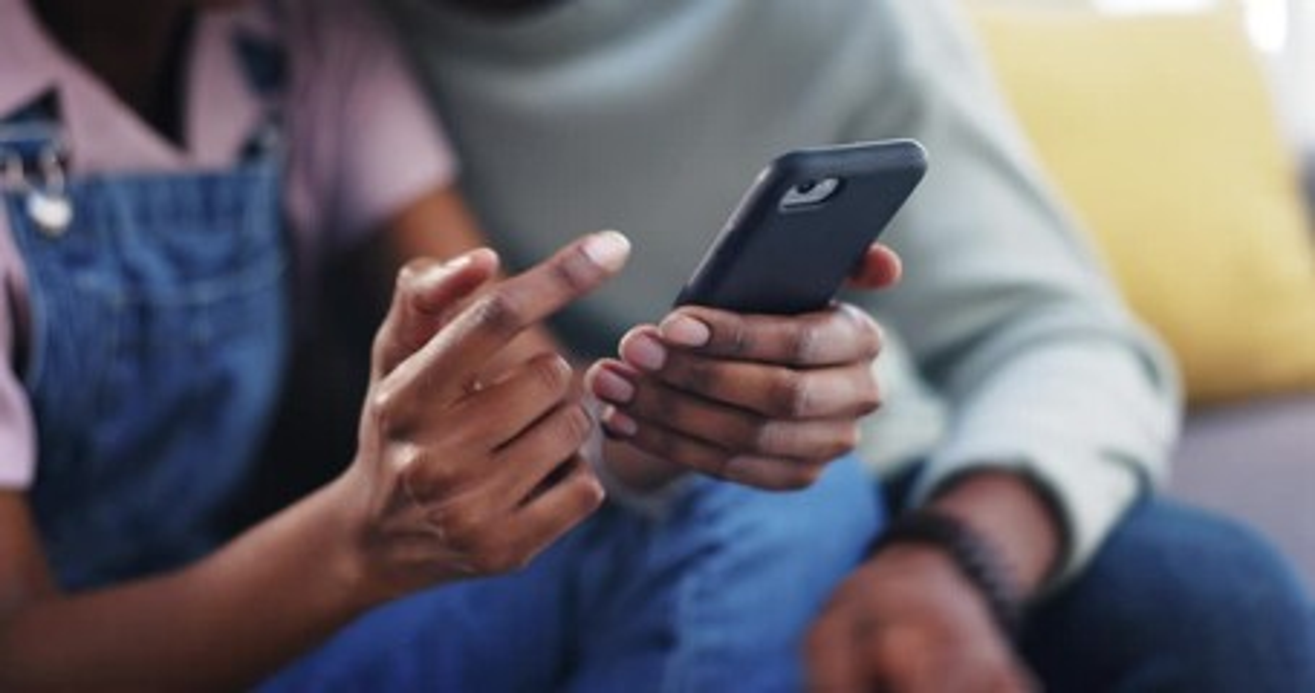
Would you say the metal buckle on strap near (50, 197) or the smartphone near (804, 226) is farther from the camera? The metal buckle on strap
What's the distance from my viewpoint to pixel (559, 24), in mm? 1349mm
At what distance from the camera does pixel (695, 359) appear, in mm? 1006mm
